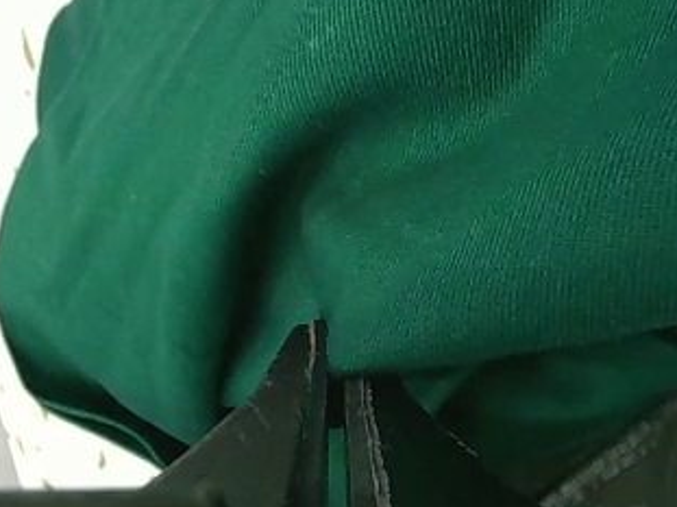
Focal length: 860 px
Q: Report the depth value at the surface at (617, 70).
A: around 3.7 inches
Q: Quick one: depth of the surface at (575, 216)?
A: around 3.8 inches
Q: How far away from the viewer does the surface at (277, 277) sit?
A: around 5.1 inches
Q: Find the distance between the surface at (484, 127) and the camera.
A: around 4.1 inches
